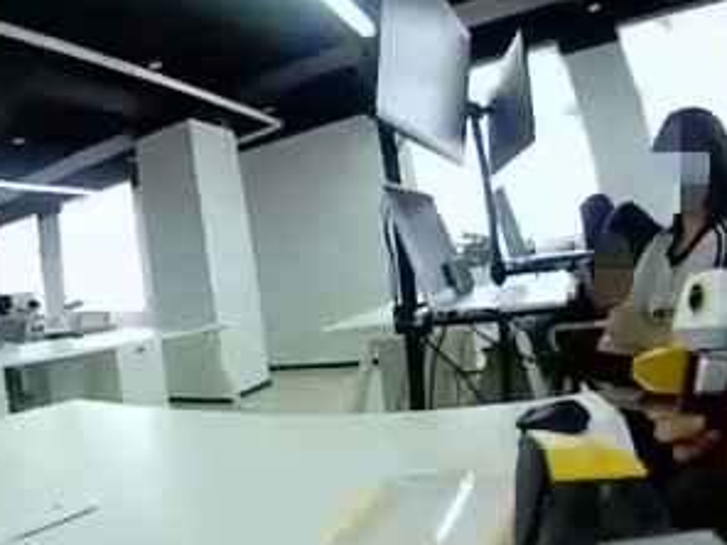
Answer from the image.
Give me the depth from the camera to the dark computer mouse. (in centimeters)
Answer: 60.8
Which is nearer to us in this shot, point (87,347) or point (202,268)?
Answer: point (87,347)
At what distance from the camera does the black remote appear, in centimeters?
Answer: not in frame
